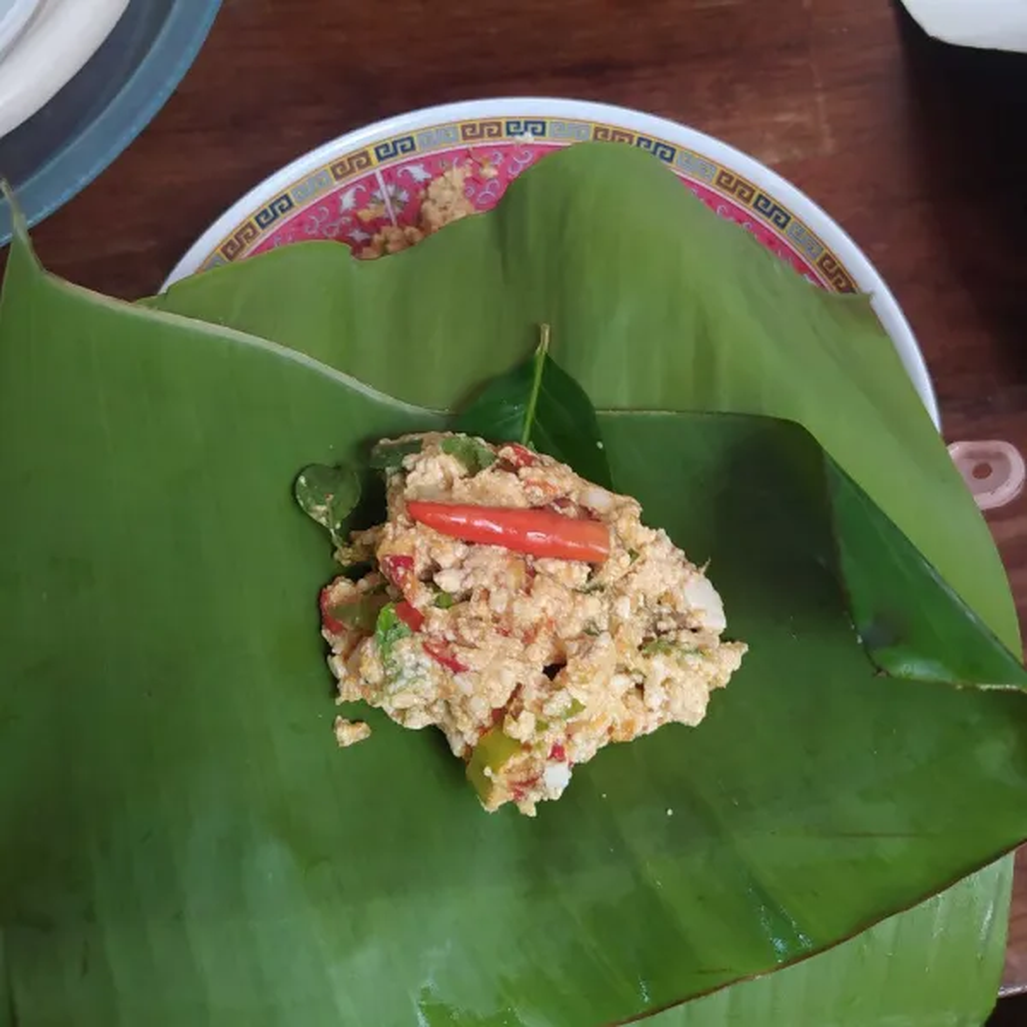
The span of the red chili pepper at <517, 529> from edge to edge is 0.4 in.
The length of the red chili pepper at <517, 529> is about 1.9 in.
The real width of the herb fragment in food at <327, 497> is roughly 0.6 in.
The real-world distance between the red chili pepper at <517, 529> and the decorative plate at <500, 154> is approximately 6.2 in.
